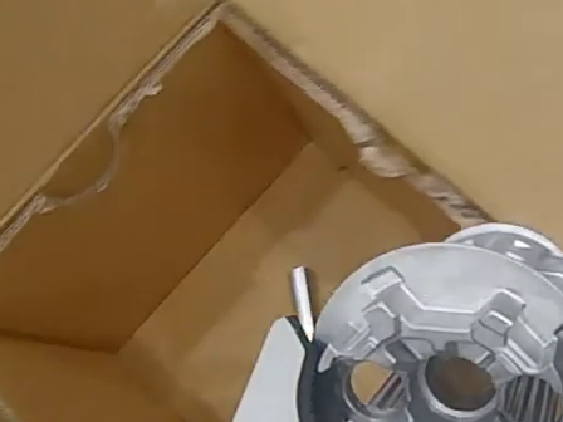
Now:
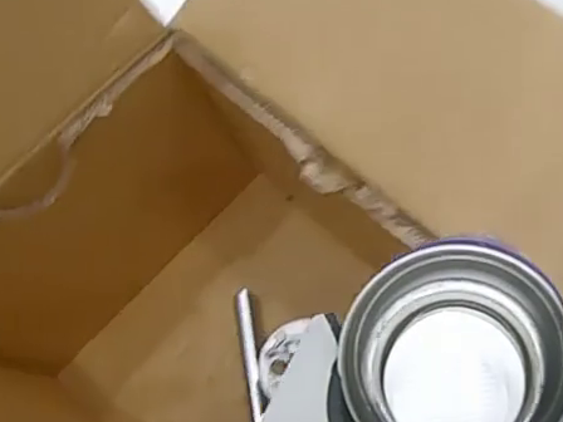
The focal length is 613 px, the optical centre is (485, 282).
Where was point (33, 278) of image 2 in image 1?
[91, 260]
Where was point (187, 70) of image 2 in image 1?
[237, 43]
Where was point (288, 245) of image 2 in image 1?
[343, 217]
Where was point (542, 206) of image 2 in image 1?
out of view
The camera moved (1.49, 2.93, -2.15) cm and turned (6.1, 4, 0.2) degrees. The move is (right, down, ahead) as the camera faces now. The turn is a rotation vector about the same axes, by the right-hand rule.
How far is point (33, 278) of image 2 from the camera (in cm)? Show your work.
Same point in image 1: (91, 260)
Lens distortion: too large to triangulate
Depth ≈ 37.5 cm
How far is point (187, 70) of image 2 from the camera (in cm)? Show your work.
Same point in image 1: (237, 43)
Lens distortion: small
With the camera's turn undone = (237, 43) rotated by (-6.1, -4, -0.2) degrees = (195, 110)
Parallax in y = 110 − 70 = 40 px
Pixels from centre = 110 − 282 = -172 px
Depth = (focal length × move down − pixels from centre × move ahead) ÷ parallax = (613 × 2.93 − (-172) × (-2.15)) ÷ 40 = (1796.09 − 369.8) ÷ 40 = 1426.29 ÷ 40 = 35.7 cm
